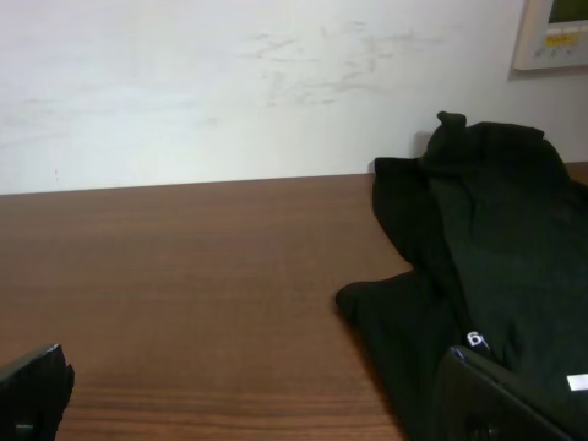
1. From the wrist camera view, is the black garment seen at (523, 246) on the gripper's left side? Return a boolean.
False
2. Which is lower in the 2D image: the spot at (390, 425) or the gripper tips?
The spot at (390, 425).
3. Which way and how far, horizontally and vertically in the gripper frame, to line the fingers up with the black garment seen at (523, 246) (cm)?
26.2 centimetres right; 11.2 centimetres down.
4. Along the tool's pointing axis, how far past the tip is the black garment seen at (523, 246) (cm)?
Around 26.8 centimetres.
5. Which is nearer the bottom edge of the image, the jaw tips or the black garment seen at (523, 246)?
The jaw tips.
